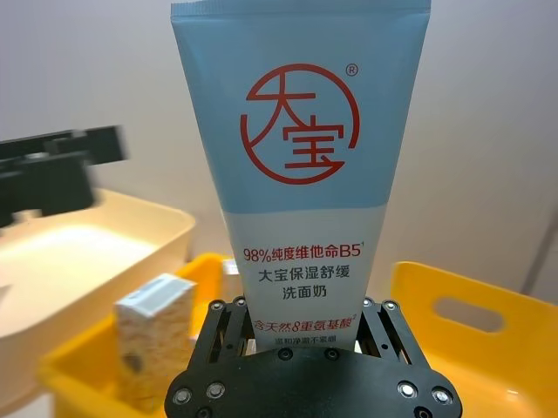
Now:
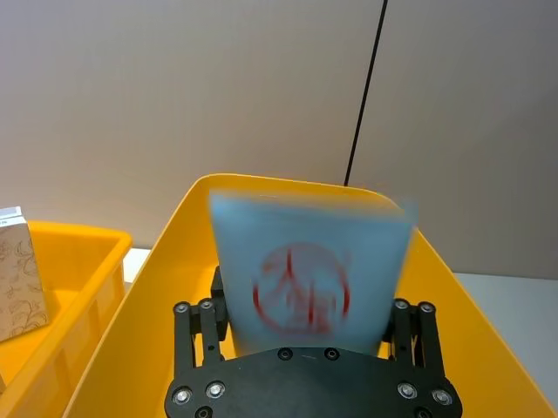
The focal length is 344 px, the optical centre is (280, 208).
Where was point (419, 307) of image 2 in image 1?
on the gripper
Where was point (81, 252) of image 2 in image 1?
hidden
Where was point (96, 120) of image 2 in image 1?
hidden
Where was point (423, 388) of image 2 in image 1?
on the gripper
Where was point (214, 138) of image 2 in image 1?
[407, 231]
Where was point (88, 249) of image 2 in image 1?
hidden
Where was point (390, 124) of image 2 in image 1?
out of view
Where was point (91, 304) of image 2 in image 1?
hidden
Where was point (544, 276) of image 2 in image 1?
out of view
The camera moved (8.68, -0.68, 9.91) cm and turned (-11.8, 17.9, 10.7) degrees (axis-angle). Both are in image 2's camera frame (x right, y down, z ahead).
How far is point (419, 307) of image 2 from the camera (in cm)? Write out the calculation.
In image 1: it moves with the camera, so can't triangulate
Depth ≈ 14.6 cm
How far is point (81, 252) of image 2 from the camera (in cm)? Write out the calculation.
In image 1: hidden, so can't triangulate
Depth ≈ 31.6 cm
